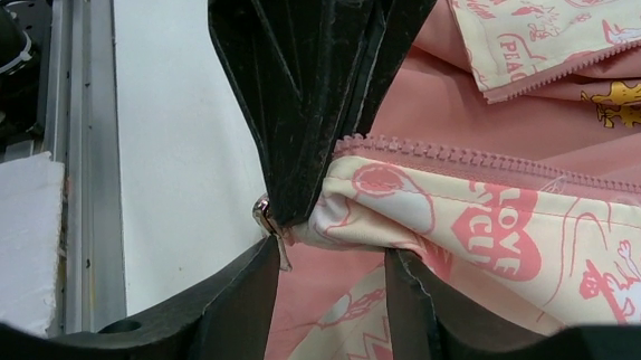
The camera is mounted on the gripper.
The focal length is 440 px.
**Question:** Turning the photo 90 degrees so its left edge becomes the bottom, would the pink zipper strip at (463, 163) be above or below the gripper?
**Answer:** above

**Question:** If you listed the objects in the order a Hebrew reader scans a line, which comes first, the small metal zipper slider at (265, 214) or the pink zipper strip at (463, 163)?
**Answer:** the pink zipper strip

